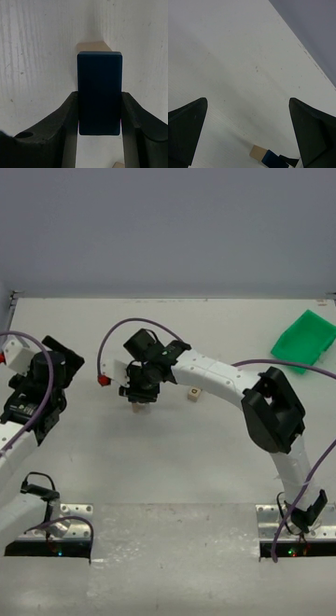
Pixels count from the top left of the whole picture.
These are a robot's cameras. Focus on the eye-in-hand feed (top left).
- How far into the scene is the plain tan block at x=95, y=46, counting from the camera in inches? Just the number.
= 7.8
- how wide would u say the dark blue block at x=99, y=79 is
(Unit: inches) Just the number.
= 1.1
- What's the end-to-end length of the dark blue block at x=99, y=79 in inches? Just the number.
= 2.3
